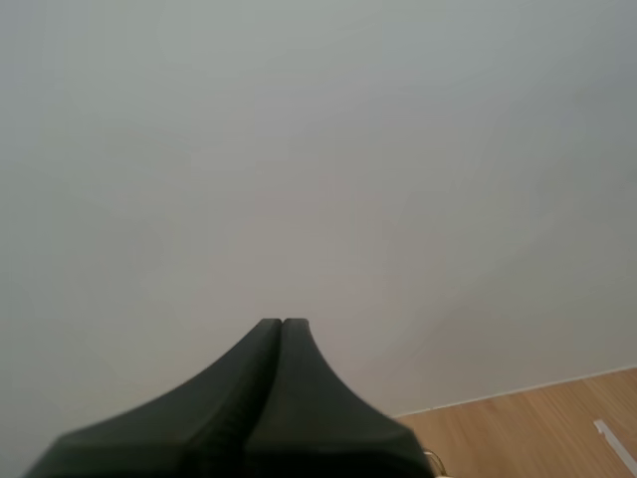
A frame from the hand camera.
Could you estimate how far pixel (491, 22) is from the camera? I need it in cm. Approximately 26.9 centimeters
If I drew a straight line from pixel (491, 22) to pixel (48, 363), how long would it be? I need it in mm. Approximately 509 millimeters
